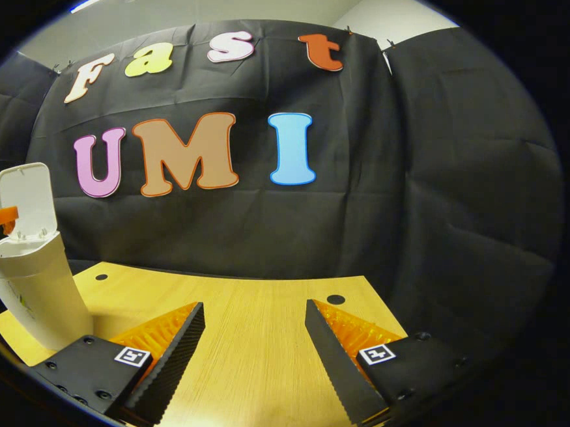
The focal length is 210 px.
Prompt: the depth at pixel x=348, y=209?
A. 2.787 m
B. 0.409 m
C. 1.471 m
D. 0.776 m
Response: D.

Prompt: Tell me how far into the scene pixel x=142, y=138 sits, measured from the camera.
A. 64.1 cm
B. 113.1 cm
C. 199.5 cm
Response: A.

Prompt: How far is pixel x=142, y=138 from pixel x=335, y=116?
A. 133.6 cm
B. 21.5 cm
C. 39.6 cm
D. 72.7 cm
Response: D.

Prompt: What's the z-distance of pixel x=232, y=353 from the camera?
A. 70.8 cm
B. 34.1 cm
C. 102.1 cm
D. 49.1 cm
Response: B.

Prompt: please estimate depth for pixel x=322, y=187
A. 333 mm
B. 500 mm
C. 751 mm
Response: C.

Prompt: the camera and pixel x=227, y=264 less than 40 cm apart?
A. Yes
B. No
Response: B.

